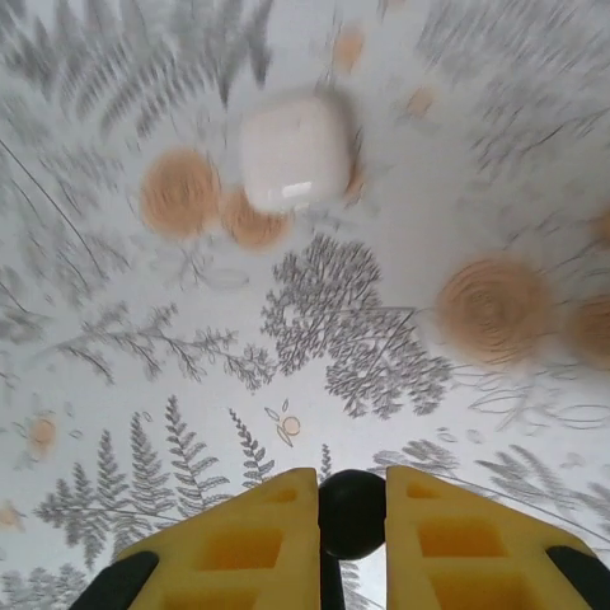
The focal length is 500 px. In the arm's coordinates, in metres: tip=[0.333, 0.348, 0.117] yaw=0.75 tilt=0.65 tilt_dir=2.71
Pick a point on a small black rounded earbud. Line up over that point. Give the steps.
Small black rounded earbud: at (352, 515)
Going straight down, the gripper lands at: (350, 493)
Offset right in the image ~ 0.003 m
Offset up in the image ~ -0.001 m
Image right, in the arm's axes = (cos(yaw), sin(yaw)) = (cos(0.75), sin(0.75)) = (0.732, 0.682)
Image up, in the arm's axes = (-sin(yaw), cos(yaw)) = (-0.682, 0.732)
Move = offset right * image right + offset up * image up = 0.003 * (0.732, 0.682) + (-0.001) * (-0.682, 0.732) = (0.003, 0.001) m
Goal = tip + move = (0.333, 0.348) + (0.003, 0.001) = (0.336, 0.349) m
Length of the move = sqrt(0.003**2 + 0.001**2) = 0.003 m
Lined up before the move (within 0.02 m)? 0.003 < 0.02, so yes
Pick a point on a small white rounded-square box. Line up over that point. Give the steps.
Small white rounded-square box: at (296, 153)
Going straight down, the gripper lands at: (350, 493)
Offset right in the image ~ -0.041 m
Offset up in the image ~ 0.109 m
Image right, in the arm's axes = (cos(yaw), sin(yaw)) = (cos(0.75), sin(0.75)) = (0.732, 0.682)
Image up, in the arm's axes = (-sin(yaw), cos(yaw)) = (-0.682, 0.732)
Move = offset right * image right + offset up * image up = -0.041 * (0.732, 0.682) + 0.109 * (-0.682, 0.732) = (-0.104, 0.052) m
Goal = tip + move = (0.333, 0.348) + (-0.104, 0.052) = (0.229, 0.400) m
Length of the move = sqrt((-0.104)**2 + 0.052**2) = 0.116 m
Lined up before the move (within 0.02 m)? 0.116 >= 0.02, so no
